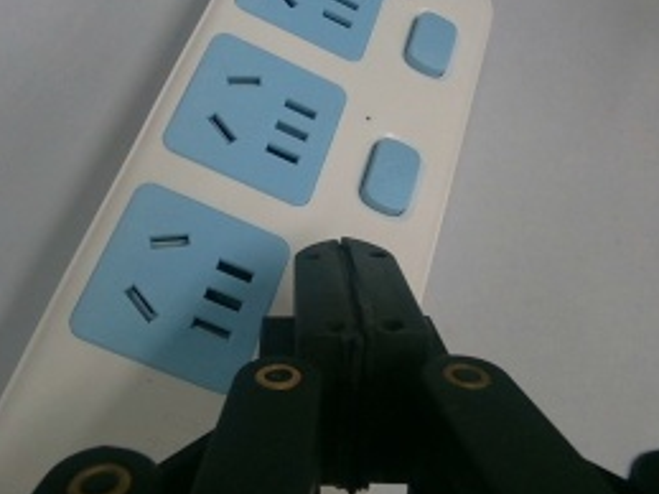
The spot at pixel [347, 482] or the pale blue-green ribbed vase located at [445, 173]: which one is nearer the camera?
No pale blue-green ribbed vase visible

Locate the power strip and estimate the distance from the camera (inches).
[258, 164], 4.8 inches

